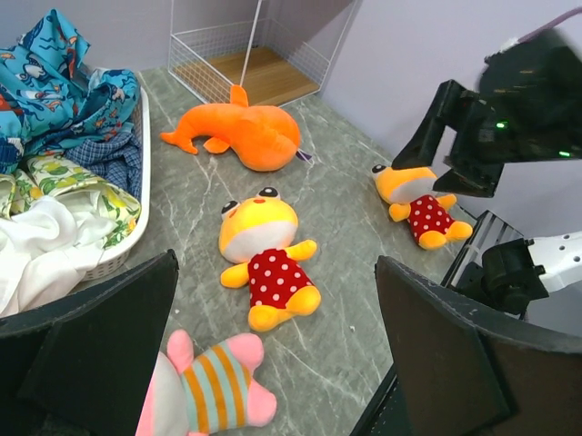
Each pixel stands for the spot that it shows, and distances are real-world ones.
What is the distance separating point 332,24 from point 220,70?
0.889ft

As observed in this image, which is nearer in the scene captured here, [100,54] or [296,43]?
[100,54]

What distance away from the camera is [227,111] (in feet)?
1.96

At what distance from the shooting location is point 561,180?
682mm

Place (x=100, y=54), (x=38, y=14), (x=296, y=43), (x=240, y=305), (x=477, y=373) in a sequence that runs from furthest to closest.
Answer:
(x=296, y=43) → (x=100, y=54) → (x=38, y=14) → (x=240, y=305) → (x=477, y=373)

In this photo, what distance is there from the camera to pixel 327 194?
0.67 m

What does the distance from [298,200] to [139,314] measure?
52.7 cm

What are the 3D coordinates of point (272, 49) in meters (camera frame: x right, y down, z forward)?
(-0.045, -0.441, 0.913)

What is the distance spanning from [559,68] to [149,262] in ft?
1.09

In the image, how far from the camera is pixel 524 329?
0.07m

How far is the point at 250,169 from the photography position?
25.26 inches

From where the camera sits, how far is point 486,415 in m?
0.07

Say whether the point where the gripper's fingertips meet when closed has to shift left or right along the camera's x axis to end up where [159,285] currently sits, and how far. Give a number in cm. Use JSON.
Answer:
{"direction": "left", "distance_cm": 4.2}

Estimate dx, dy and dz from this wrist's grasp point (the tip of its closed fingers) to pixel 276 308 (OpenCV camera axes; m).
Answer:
(-0.010, 0.093, 0.297)

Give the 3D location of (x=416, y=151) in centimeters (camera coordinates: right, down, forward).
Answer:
(15.1, -8.3, 42.5)

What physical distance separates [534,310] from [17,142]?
2.758ft

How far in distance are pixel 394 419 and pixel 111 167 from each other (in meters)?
0.49

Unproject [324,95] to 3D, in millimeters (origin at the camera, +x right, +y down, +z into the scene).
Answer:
(86, -312, 889)

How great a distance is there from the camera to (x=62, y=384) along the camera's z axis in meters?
0.08

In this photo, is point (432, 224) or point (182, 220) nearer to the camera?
point (182, 220)

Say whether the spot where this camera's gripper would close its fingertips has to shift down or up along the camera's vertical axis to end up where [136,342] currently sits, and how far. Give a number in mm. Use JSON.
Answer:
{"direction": "down", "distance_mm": 21}

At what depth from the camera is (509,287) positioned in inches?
19.46

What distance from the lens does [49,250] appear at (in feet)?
1.15

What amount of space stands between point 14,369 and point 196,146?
60.3 cm

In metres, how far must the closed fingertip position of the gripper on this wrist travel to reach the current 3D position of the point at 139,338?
0.06

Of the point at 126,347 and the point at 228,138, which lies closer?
the point at 126,347

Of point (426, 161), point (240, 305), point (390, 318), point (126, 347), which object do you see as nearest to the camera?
point (126, 347)
